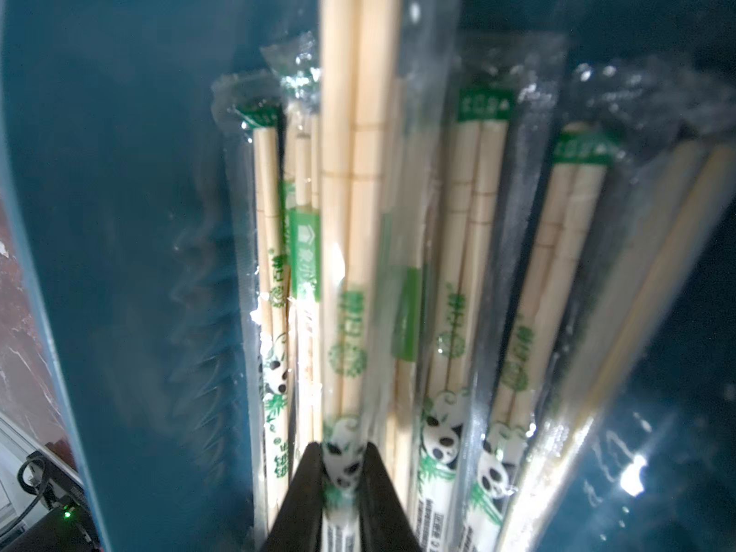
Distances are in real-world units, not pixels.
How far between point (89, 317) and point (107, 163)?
3.7cm

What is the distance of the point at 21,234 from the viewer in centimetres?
5.6

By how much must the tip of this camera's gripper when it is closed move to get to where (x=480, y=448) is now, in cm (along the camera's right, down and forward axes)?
(4.3, -0.1, 0.5)

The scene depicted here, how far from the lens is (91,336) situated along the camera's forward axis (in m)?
0.074

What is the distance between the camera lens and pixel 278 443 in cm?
11.9

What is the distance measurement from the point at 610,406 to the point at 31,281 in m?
0.140

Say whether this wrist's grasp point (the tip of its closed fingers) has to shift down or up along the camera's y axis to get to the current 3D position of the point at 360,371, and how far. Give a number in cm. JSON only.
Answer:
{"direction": "up", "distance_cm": 3.0}

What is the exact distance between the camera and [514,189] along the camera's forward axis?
76mm

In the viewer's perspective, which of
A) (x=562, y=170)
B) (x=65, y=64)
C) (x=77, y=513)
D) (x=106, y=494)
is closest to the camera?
(x=65, y=64)

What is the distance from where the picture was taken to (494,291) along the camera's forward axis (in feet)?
0.277

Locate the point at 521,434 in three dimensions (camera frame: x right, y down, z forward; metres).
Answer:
(0.042, 0.041, 0.089)

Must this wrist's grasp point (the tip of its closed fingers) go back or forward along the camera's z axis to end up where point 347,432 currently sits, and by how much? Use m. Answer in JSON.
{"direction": "back", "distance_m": 0.018}

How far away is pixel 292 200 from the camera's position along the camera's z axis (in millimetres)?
86

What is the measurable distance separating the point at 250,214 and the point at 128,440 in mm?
79

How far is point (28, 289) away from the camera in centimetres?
6.2

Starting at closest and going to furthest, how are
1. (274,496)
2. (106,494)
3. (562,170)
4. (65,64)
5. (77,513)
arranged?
(65,64) < (562,170) < (106,494) < (274,496) < (77,513)

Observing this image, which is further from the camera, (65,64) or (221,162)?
(221,162)

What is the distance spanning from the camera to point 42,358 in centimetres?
23.8

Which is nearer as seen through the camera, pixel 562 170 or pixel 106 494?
pixel 562 170

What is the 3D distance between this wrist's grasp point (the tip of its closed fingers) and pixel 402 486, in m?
0.026

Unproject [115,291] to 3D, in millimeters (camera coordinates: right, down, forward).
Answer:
(-67, 4, 76)

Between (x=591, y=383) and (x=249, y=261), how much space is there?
10.6 centimetres

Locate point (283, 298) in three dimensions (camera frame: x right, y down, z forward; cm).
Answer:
(-2.9, 0.7, 10.3)

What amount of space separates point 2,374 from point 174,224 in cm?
41.5

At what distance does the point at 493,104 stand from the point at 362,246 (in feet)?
0.132

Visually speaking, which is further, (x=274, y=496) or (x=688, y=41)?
(x=274, y=496)

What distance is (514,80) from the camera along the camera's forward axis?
0.227 feet
